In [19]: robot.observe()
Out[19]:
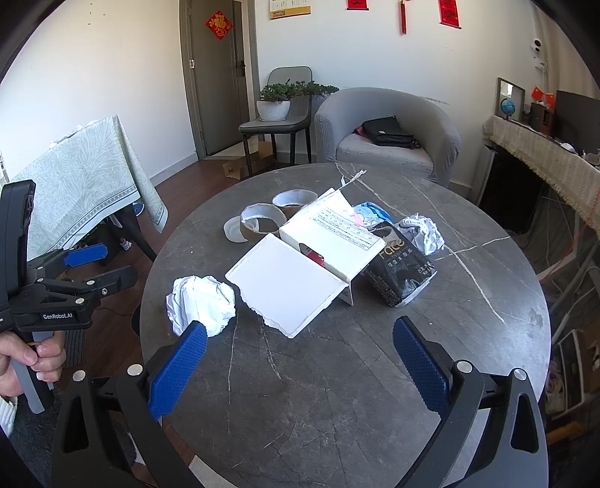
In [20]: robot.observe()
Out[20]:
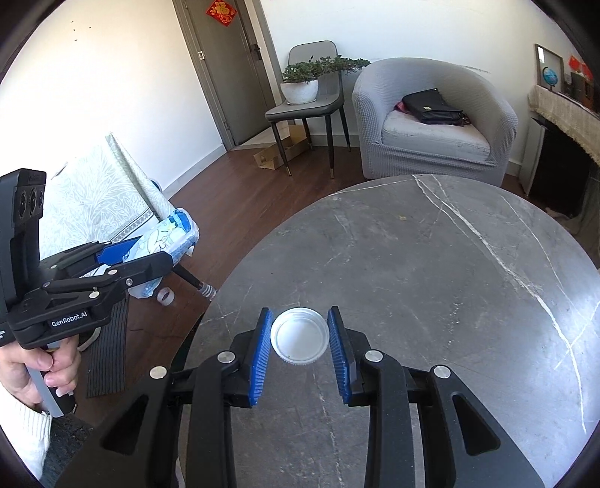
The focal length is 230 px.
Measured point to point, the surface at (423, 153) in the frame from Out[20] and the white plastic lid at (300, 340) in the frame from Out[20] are 37.3in apart.
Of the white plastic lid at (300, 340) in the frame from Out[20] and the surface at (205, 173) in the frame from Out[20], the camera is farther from the surface at (205, 173) in the frame from Out[20].
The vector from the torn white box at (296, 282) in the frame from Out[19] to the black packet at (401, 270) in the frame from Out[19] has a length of 3.5in.
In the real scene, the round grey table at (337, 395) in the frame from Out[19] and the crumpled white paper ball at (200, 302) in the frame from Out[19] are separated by 4.4in, point to point.
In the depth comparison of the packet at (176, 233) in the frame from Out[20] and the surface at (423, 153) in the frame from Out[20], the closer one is the packet at (176, 233) in the frame from Out[20].
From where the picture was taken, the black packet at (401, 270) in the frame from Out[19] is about 6.9in away.
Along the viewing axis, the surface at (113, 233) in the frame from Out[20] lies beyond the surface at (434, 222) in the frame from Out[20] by 9.2in.
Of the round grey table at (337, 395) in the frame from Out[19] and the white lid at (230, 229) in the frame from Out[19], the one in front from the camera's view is the round grey table.
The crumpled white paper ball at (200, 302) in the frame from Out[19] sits 5.7in from the camera.
